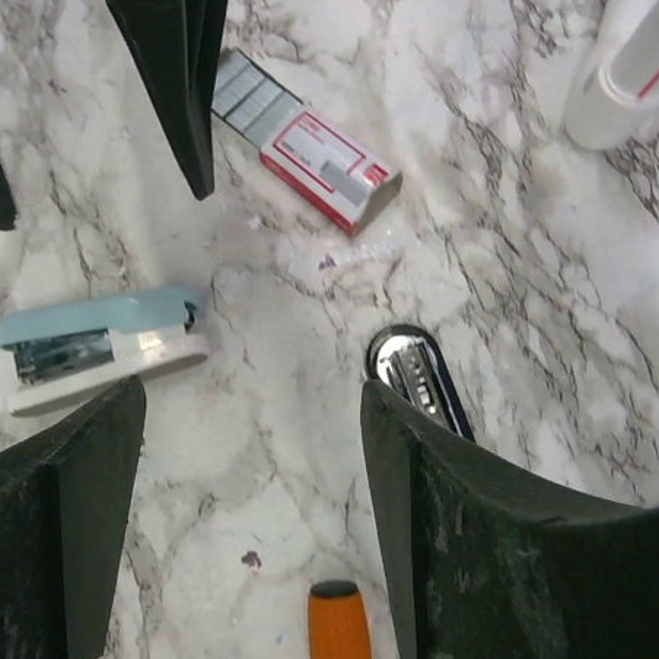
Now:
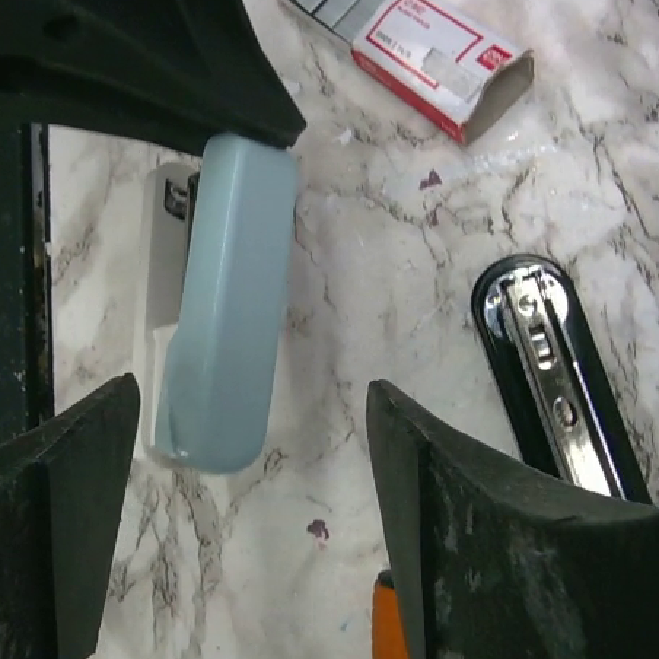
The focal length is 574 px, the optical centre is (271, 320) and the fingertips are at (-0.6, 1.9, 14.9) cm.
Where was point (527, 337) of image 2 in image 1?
[414, 389]
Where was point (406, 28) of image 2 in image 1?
[305, 142]
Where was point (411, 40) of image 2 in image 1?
[310, 152]
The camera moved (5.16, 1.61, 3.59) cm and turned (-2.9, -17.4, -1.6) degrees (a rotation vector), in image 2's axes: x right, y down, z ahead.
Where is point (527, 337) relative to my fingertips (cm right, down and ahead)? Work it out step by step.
In image 1: (414, 389)
Lens distortion: small
Without the rotation = (414, 389) rotated by (2.9, 17.4, 1.6) degrees = (618, 374)
Shift in x = 618 - 527 = 91 px
Pixels from centre = 618 - 271 = 347 px
Depth = (focal length · move right - pixels from centre · move ahead) / shift = (574 · 5.16 - 347 · 3.59) / 91 = (2961.84 - 1245.73) / 91 = 1716.11 / 91 = 18.9 cm
Right of the camera = (x - centre x) · depth / focal length = (527 - 271) · 18.9 / 574 = 8.4 cm
Down from the camera = (y - centre y) · depth / focal length = (337 - 320) · 18.9 / 574 = 0.6 cm
Offset = (right, down, depth) - fingertips = (8.4, 0.6, 18.9) - (-0.6, 1.9, 14.9) = (9.0, -1.3, 4.0) cm
Is that point where the fingertips would close? no
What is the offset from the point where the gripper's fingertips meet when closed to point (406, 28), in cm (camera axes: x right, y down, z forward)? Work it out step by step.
In image 1: (305, 142)
Lens distortion: small
Without the rotation = (305, 142) rotated by (2.9, 17.4, 1.6) degrees = (497, 99)
Shift in x = 497 - 406 = 91 px
Pixels from centre = 497 - 271 = 226 px
Depth = (focal length · move right - pixels from centre · move ahead) / shift = (574 · 5.16 - 226 · 3.59) / 91 = (2961.84 - 811.34) / 91 = 2150.5 / 91 = 23.6 cm
Right of the camera ≈ 5.6 cm
Down from the camera ≈ -12.2 cm
Offset = (right, down, depth) - fingertips = (5.6, -12.2, 23.6) - (-0.6, 1.9, 14.9) = (6.2, -14.1, 8.7) cm
Is that point where the fingertips would close? no
